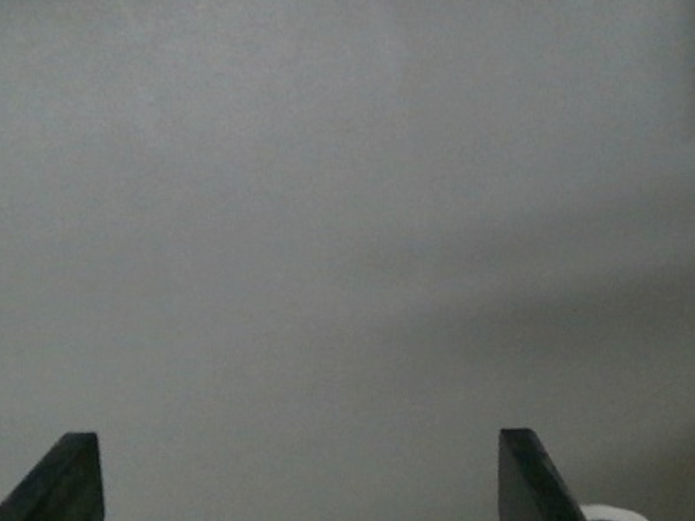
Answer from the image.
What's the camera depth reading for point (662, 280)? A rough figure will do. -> Around 56cm.
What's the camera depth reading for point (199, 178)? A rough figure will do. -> Around 56cm.
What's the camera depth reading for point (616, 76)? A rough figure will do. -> Around 52cm.
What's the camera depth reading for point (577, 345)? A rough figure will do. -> Around 58cm.
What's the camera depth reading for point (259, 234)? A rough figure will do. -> Around 57cm.
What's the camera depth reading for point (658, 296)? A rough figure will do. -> Around 56cm.
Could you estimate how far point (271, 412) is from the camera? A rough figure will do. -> Its depth is about 60cm.
